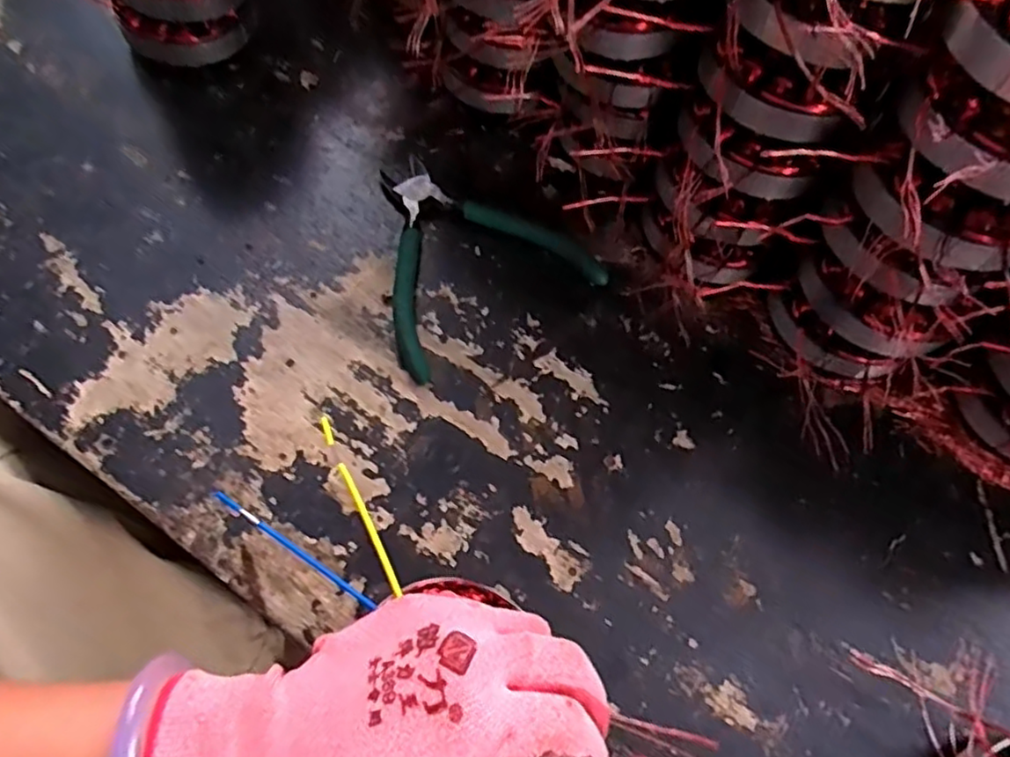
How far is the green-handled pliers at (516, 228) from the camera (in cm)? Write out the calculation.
Edge pixels: (393, 279), (608, 277)
Physical size across the view ≈ 12.9 cm
Size in the image = √((608 − 393)² + (279 − 277)²) = 215 px
Focal length ≈ 660 px
Depth = focal length × physical size ÷ size in the image = 660 × 12.9 ÷ 215 = 39.6 cm
